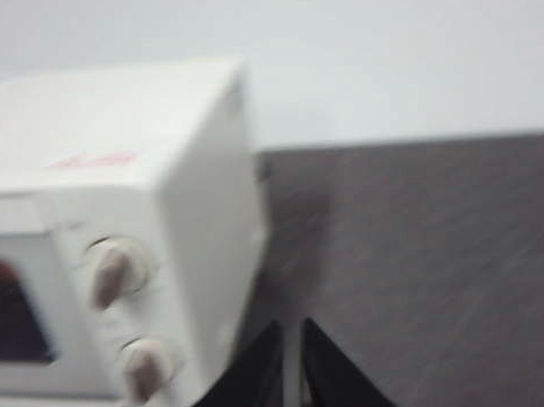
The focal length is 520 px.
[INFO] viewer distance to the spot at (376, 89): 0.72 metres.
[INFO] deeper of the spot at (449, 112) and the spot at (122, 254): The spot at (449, 112).
[INFO] the spot at (139, 204) or the spot at (459, 158) farther away: The spot at (459, 158).
[INFO] nearer to lens (the spot at (247, 366) / the spot at (146, 352)): The spot at (247, 366).
